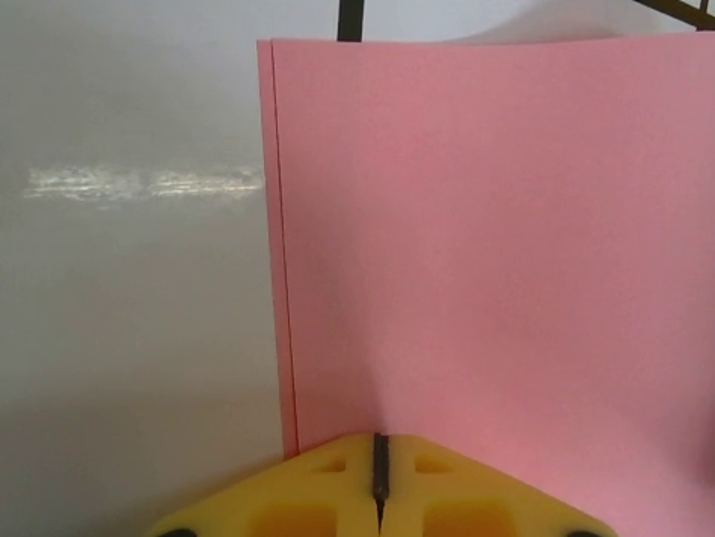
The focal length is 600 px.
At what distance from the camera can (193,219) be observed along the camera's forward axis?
0.228 ft

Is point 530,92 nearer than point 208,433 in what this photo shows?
No

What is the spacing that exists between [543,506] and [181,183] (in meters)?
0.06

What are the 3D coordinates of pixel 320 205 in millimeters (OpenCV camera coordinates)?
(-5, -8, 80)

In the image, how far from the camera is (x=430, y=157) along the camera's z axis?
0.09m

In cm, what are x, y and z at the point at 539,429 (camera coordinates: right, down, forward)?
(3.6, 3.1, 11.7)

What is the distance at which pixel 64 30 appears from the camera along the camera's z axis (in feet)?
0.19

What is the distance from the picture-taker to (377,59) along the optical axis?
0.08 m

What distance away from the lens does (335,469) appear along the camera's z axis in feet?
0.27

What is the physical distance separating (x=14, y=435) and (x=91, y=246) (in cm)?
2.1

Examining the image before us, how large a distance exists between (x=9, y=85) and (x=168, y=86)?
1.5 centimetres

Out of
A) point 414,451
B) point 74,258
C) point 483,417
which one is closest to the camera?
point 74,258

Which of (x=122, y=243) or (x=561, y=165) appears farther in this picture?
(x=561, y=165)

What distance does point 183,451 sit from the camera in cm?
7.5

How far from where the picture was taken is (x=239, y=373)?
78 mm

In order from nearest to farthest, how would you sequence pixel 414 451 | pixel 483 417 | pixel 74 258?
1. pixel 74 258
2. pixel 414 451
3. pixel 483 417

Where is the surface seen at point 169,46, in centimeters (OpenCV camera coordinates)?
(-2.0, -2.4, 6.4)

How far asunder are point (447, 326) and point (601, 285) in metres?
0.03

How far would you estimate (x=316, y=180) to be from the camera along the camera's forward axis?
0.08 metres

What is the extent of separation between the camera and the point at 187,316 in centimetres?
7.2

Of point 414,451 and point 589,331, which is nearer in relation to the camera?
point 414,451

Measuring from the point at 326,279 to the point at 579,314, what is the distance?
0.180 feet

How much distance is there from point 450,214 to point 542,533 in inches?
1.88
